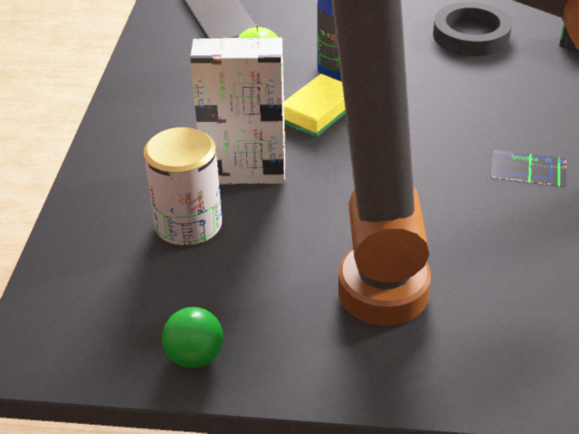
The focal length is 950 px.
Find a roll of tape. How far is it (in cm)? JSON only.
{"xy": [469, 41], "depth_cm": 128.7}
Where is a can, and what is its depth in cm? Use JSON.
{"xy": [184, 185], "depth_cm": 96.5}
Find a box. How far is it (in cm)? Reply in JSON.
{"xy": [242, 106], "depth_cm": 103.0}
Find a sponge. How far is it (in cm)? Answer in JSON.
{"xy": [315, 106], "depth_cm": 117.1}
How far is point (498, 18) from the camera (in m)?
1.33
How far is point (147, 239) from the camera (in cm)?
103.5
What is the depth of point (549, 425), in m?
0.84
